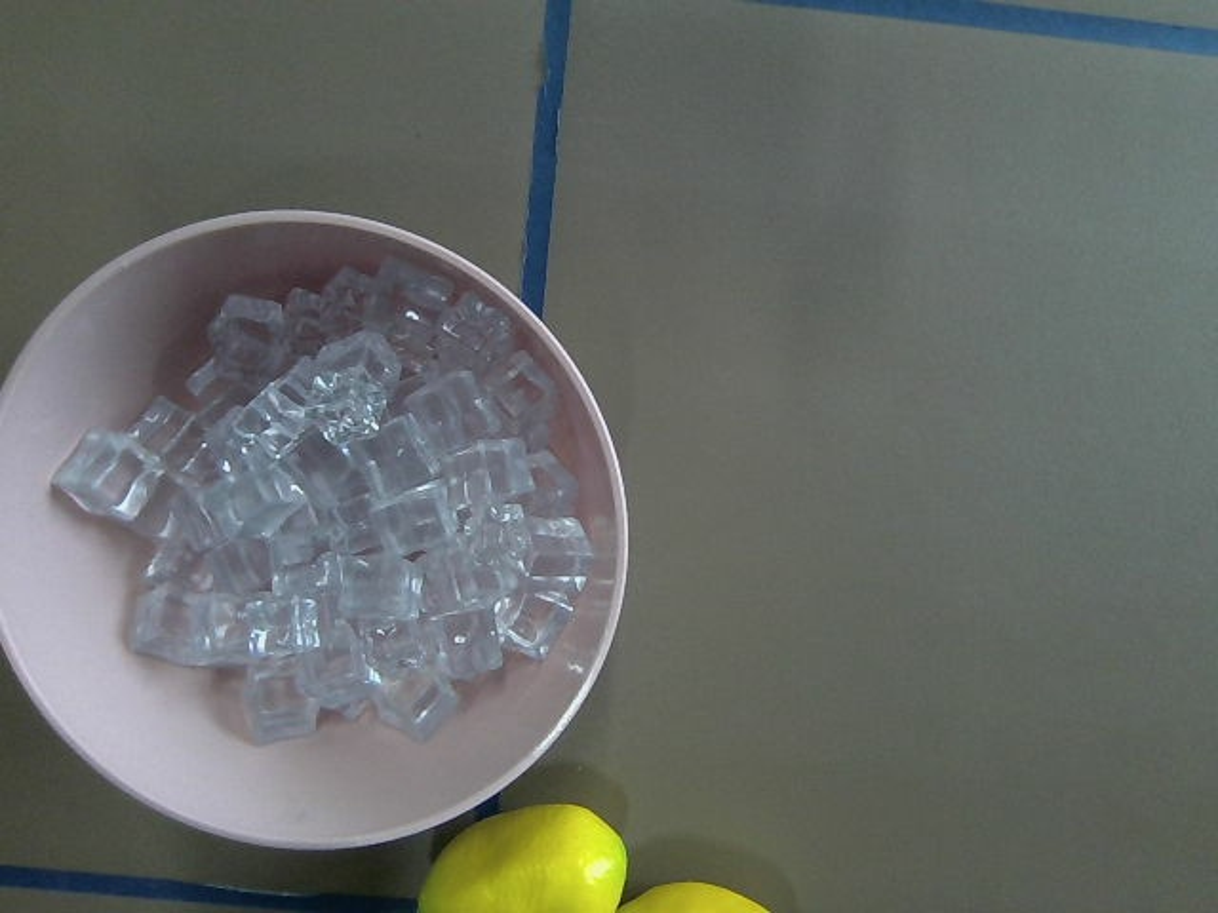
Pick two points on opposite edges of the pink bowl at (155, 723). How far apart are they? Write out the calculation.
Real span ≈ 19.9 cm
Edges: (313, 213), (313, 847)
Apparent span = 847 - 213 = 634 px
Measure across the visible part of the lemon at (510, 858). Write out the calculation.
Real span ≈ 7.6 cm
Edges: (438, 858), (625, 858)
Apparent span = 625 - 438 = 187 px
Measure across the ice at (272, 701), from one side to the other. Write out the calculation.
Real span ≈ 2.4 cm
Edges: (245, 707), (306, 695)
Apparent span = √((306 - 245)² + (707 - 695)²) = 62 px
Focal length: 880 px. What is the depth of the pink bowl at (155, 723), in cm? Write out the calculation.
Depth = focal length × real span / apparent span = 880 × 19.9 / 634 = 27.6 cm
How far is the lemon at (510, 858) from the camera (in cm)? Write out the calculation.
Depth = focal length × real span / apparent span = 880 × 7.6 / 187 = 35.8 cm
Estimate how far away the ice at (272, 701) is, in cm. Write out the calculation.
Depth = focal length × real span / apparent span = 880 × 2.4 / 62 = 34.1 cm
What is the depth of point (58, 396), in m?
0.281
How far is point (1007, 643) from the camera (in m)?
0.380
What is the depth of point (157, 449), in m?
0.315
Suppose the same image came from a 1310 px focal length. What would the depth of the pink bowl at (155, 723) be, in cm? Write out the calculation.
Depth = focal length × real span / apparent span = 1310 × 19.9 / 634 = 41.1 cm
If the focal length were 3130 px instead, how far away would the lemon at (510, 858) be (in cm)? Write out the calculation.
Depth = focal length × real span / apparent span = 3130 × 7.6 / 187 = 127.2 cm
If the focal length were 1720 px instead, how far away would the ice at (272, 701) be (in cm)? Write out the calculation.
Depth = focal length × real span / apparent span = 1720 × 2.4 / 62 = 66.6 cm
